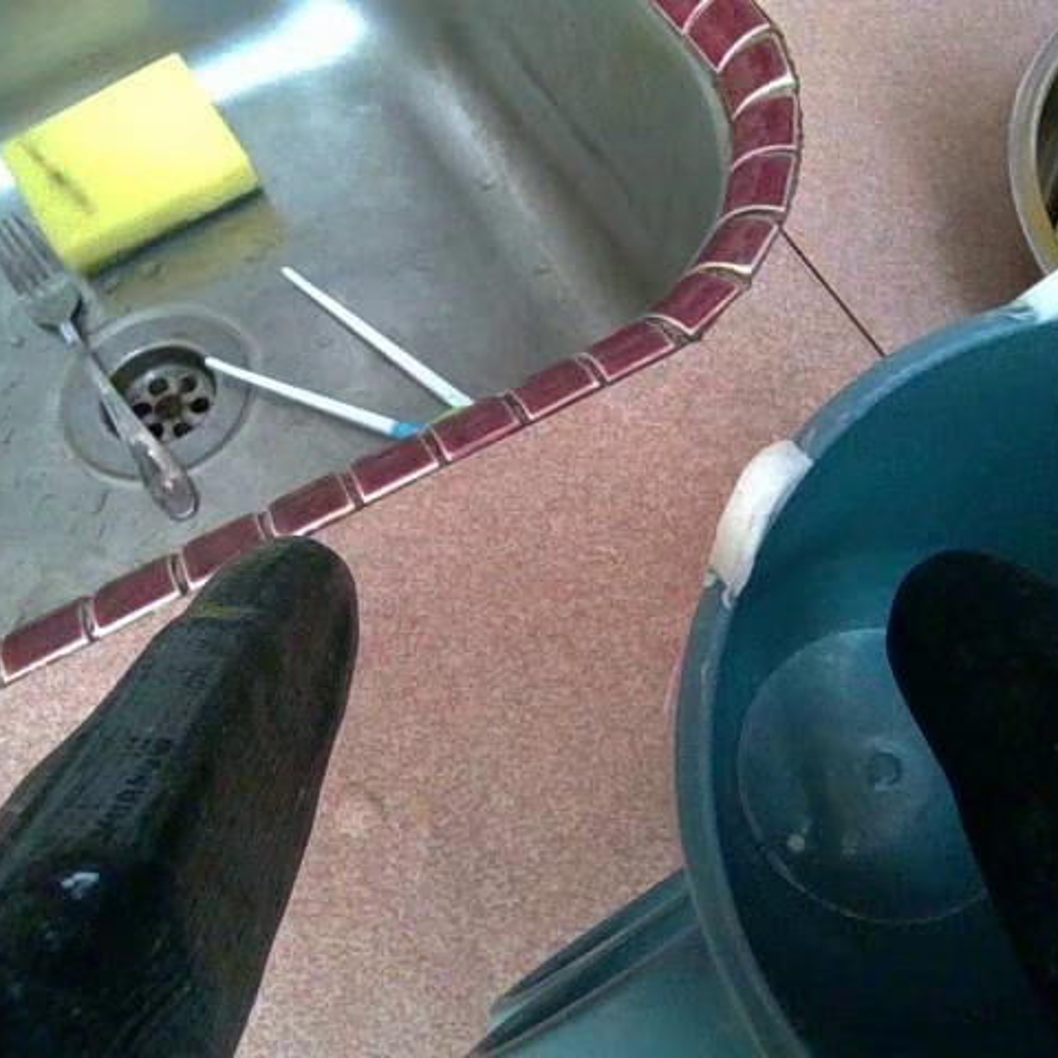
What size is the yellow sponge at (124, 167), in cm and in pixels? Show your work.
Real size ≈ 9.0 cm
Endpoints: (35, 215), (220, 117)
Size in the image = sqrt((220 - 35)^2 + (215 - 117)^2) = 209 px
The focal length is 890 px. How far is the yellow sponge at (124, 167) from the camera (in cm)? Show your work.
Depth = focal length * real size / size in the image = 890 * 9.0 / 209 = 38.3 cm
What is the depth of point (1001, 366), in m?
0.086
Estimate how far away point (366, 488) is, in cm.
18.2
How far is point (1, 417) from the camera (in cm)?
37.6
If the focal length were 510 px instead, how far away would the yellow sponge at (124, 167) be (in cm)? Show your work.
Depth = focal length * real size / size in the image = 510 * 9.0 / 209 = 22.0 cm
